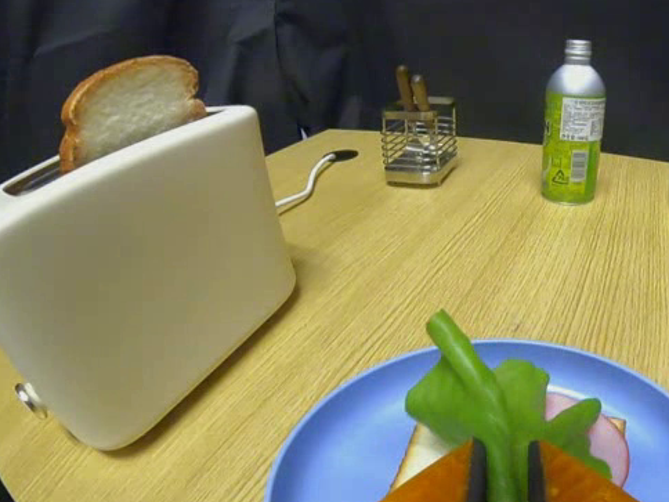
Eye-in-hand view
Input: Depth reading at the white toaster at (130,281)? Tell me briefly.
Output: About 22.9 cm.
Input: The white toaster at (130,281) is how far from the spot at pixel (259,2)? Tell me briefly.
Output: I'd say 99.6 cm.
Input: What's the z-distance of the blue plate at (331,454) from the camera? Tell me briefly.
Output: That's 19.9 cm.
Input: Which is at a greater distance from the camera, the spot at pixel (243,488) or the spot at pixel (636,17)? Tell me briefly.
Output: It would be the spot at pixel (636,17).
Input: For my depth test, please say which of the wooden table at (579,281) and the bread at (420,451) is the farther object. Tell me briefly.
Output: The wooden table is further away.
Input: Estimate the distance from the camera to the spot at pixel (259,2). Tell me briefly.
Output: The camera is 94.0 cm from the spot at pixel (259,2).
